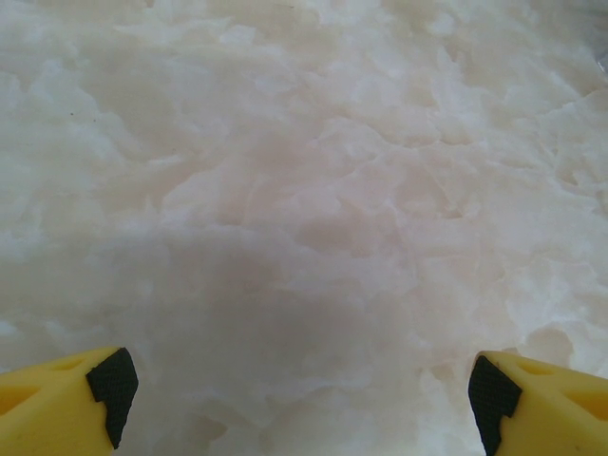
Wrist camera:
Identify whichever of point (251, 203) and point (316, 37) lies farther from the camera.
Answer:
Point (316, 37) lies farther out.
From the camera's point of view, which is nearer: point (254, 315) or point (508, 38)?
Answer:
The nearer one is point (254, 315).
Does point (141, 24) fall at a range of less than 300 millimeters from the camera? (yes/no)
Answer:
yes
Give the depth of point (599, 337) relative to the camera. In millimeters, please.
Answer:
It's about 180 millimeters away.
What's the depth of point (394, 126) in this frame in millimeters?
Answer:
Point (394, 126) sits about 199 millimeters away.
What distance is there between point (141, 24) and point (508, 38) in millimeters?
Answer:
Just about 232 millimeters.
